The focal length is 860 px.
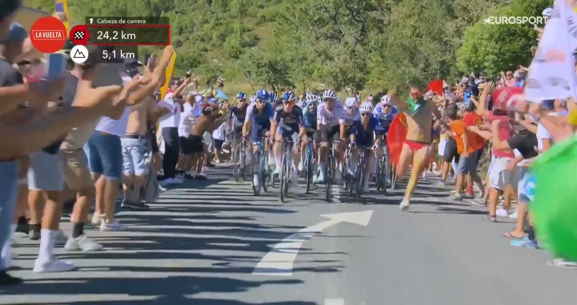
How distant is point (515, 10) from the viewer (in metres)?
26.3

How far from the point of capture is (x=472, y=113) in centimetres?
1551

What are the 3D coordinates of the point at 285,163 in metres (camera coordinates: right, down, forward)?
(-0.05, 0.20, 14.80)

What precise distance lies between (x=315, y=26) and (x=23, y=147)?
59.6 meters

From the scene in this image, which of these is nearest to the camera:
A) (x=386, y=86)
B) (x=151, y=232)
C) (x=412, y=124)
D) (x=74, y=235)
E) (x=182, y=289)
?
(x=182, y=289)

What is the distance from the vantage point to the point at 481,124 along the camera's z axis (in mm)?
14250

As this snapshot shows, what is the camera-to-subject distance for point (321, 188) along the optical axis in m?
16.7

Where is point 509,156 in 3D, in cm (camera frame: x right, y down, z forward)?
(310, 5, 1201)

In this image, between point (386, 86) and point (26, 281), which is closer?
point (26, 281)

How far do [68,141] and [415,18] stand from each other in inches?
1412

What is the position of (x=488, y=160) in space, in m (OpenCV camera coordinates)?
(4.67, 0.20, 19.95)

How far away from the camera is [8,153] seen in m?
4.46

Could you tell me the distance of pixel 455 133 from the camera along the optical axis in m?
16.3

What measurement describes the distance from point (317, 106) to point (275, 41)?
62869 millimetres

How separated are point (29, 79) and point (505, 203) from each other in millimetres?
8851

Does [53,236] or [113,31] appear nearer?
[53,236]

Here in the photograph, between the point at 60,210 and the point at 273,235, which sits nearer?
the point at 60,210

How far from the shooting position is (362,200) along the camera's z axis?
14977mm

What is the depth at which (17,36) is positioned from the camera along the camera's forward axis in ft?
21.6

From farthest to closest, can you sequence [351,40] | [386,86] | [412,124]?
[351,40] → [386,86] → [412,124]

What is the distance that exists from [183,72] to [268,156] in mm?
54107

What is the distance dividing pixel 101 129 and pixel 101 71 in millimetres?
946

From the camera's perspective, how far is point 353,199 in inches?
594
